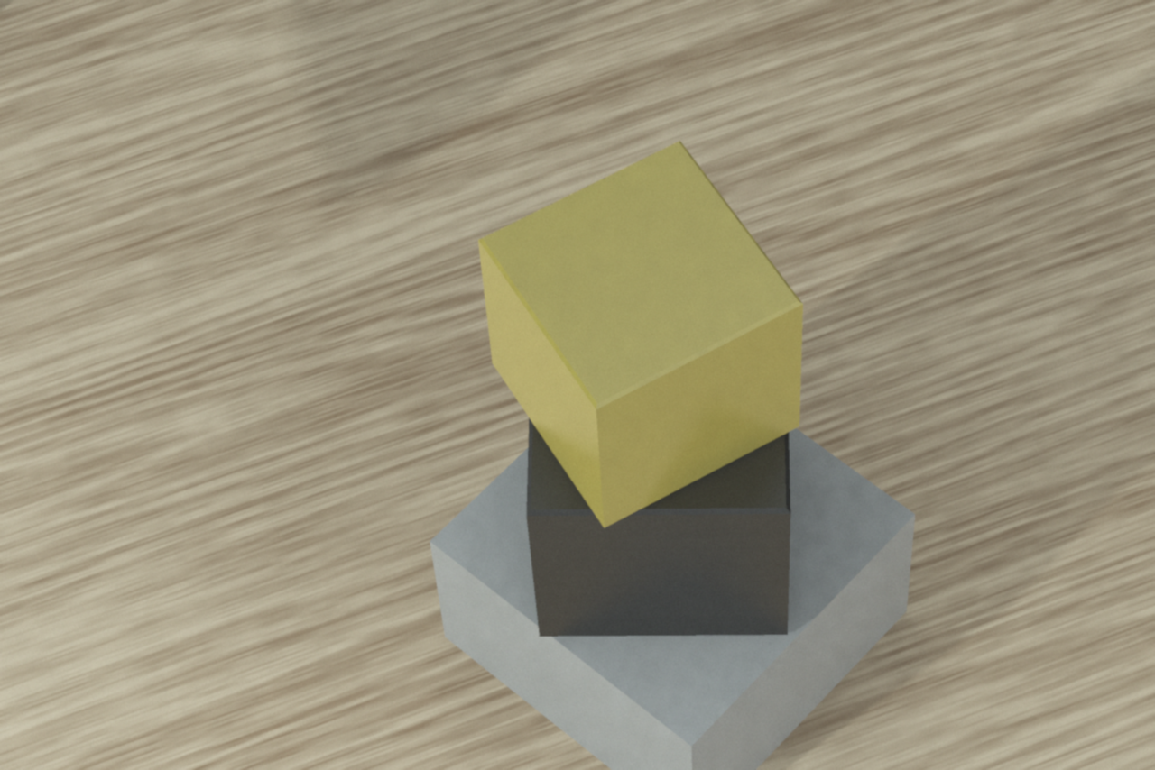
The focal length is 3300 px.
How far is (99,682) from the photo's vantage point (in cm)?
61.1

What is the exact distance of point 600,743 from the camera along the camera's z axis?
0.592 meters

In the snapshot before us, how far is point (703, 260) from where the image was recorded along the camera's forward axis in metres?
0.516

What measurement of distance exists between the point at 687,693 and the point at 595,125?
0.506 ft

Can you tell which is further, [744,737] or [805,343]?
[805,343]

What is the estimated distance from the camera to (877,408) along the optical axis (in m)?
0.637

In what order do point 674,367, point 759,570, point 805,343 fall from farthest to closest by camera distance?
point 805,343 > point 759,570 > point 674,367

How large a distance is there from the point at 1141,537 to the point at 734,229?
0.457 feet

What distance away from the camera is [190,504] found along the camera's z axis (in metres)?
0.631

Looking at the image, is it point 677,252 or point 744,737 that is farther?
point 744,737

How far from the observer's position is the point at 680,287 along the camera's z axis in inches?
20.22

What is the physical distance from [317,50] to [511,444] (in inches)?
4.19

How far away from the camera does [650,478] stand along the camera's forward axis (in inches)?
20.81

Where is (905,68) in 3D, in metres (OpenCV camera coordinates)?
(0.068, -0.065, 0.681)

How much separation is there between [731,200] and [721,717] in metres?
0.138

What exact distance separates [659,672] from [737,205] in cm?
13.0

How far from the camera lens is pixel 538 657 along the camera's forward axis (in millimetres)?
585

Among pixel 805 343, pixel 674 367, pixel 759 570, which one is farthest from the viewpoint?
pixel 805 343

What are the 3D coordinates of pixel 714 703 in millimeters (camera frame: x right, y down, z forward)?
(23, 55, 564)

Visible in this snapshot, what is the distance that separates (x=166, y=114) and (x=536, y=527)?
7.13 inches

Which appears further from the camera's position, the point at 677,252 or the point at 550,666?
the point at 550,666

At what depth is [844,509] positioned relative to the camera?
1.914 feet

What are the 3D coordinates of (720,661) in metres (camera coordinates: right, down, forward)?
(0.025, 0.048, 0.568)
